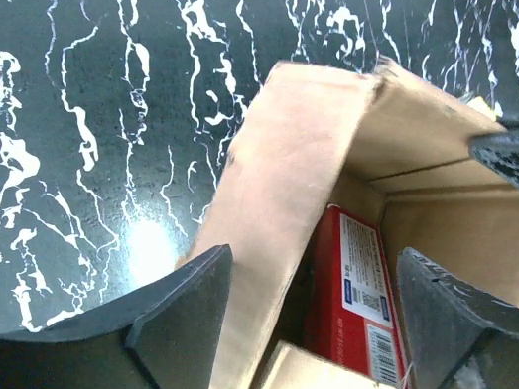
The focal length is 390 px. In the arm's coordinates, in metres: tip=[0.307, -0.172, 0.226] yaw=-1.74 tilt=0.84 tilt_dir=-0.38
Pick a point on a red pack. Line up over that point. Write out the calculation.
Red pack: at (352, 329)
Spot straight below the gripper: (262, 211)
Gap right in the picture ≈ 0.037 m
Gap up in the picture ≈ -0.056 m
Picture right, in the arm's axes = (cos(yaw), sin(yaw)) = (cos(-1.74), sin(-1.74)) = (-0.168, -0.986)
Picture up, in the arm's axes = (-sin(yaw), cos(yaw)) = (0.986, -0.168)
Move = gap right × picture right + gap up × picture up = 0.037 × (-0.168, -0.986) + (-0.056) × (0.986, -0.168) = (-0.061, -0.027) m
Goal = tip + move = (0.307, -0.172) + (-0.061, -0.027) = (0.246, -0.199) m
Distance to move = √((-0.061)² + (-0.027)²) = 0.067 m
Lined up before moving (within 0.02 m)? 0.067 ≥ 0.02, so no
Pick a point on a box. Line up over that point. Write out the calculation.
Box: at (482, 225)
Spot straight below the gripper: (262, 211)
Gap right in the picture ≈ 0.105 m
Gap up in the picture ≈ 0.005 m, after correcting for the viewing angle (in raw pixels, the point is below the landing spot)
Picture right, in the arm's axes = (cos(yaw), sin(yaw)) = (cos(-1.74), sin(-1.74)) = (-0.168, -0.986)
Picture up, in the arm's axes = (-sin(yaw), cos(yaw)) = (0.986, -0.168)
Move = gap right × picture right + gap up × picture up = 0.105 × (-0.168, -0.986) + 0.005 × (0.986, -0.168) = (-0.013, -0.104) m
Goal = tip + move = (0.307, -0.172) + (-0.013, -0.104) = (0.294, -0.276) m
Distance to move = √((-0.013)² + (-0.104)²) = 0.105 m
Lined up before moving (within 0.02 m)? 0.105 ≥ 0.02, so no
